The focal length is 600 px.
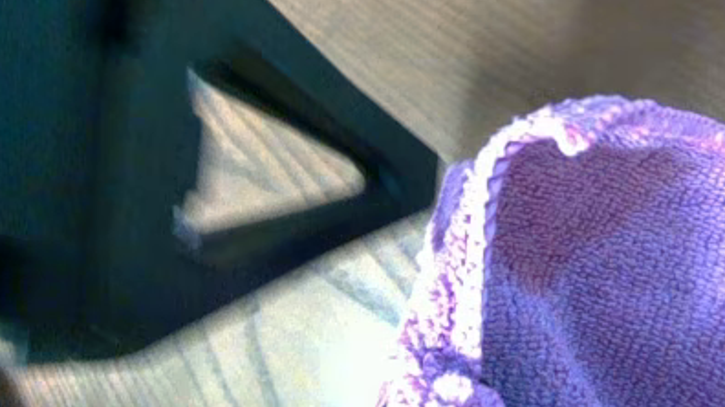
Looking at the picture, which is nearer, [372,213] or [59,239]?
[59,239]

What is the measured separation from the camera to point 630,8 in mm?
176

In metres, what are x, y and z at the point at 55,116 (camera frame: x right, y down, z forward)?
(-0.031, -0.009, 0.065)

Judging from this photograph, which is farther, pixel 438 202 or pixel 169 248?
pixel 438 202

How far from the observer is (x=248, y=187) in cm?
26.5

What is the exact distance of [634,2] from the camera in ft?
0.577

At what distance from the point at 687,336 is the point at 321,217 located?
95mm

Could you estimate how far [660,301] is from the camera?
141mm

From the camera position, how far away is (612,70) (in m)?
0.177

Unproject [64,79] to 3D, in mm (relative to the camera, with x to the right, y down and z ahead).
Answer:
(-30, -13, 64)

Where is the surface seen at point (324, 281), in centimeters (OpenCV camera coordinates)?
(-1.3, 3.0, 22.9)

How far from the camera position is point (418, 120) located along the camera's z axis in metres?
0.217

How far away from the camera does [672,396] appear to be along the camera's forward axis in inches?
5.41

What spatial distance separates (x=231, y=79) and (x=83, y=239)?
0.130 feet

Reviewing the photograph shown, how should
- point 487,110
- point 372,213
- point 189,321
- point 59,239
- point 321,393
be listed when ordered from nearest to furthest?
point 59,239 < point 189,321 < point 372,213 < point 487,110 < point 321,393

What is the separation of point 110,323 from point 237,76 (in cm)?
4.4

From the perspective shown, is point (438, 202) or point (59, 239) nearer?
point (59, 239)

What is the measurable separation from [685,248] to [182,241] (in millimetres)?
118

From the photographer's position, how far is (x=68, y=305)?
3.08 inches

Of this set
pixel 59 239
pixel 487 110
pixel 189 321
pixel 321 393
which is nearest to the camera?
pixel 59 239

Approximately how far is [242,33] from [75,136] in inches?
1.41

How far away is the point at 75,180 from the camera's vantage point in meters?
0.070

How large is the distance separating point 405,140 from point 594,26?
93mm
